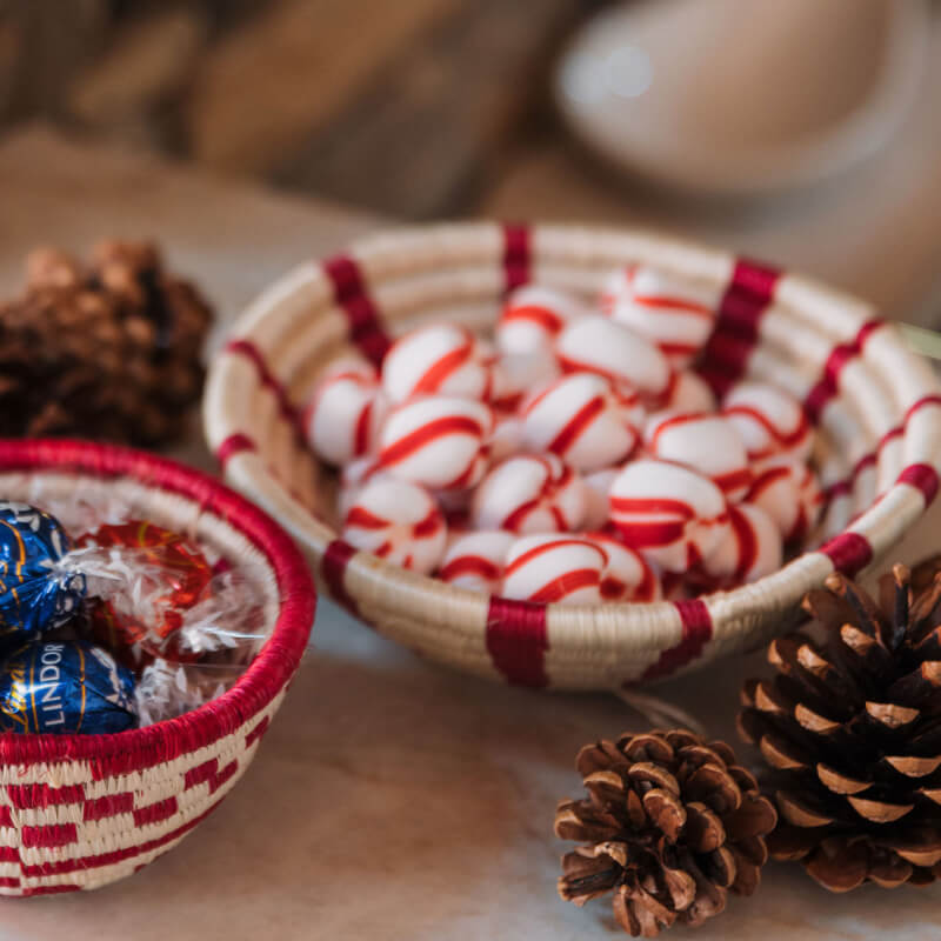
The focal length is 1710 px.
Checking: how far is the red and white striped candy at (x=582, y=421) from my camera right now? (in centimeters) Format: JSON
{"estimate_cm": 35}
Before I do anything, I need to know how wide the pine cone at (x=663, y=829) is. (in centimeters) Format: JSON
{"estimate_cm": 4}
Teleop here, how wide is the red and white striped candy at (x=582, y=421) so I can set the jaws? (in centimeters) Format: JSON
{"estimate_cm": 2}
At what distance from the camera does the pine cone at (x=663, y=829) appear? (in centimeters) Format: JSON
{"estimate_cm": 29}
how far the red and white striped candy at (x=582, y=421) from the pine cone at (x=663, y=829)
(in centimeters) Format: JSON
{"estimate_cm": 10}
